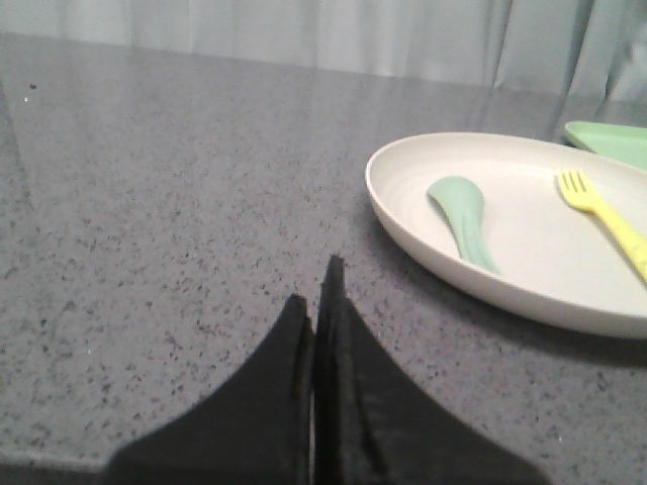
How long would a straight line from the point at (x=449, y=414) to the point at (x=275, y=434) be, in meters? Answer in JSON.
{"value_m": 0.026}
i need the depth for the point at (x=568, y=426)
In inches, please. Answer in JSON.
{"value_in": 7.4}
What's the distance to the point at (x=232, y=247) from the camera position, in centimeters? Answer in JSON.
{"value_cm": 27.5}
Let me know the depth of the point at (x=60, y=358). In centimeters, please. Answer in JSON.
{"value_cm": 19.2}
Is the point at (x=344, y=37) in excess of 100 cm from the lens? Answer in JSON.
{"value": false}
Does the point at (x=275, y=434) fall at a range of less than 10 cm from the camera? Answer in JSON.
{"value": true}
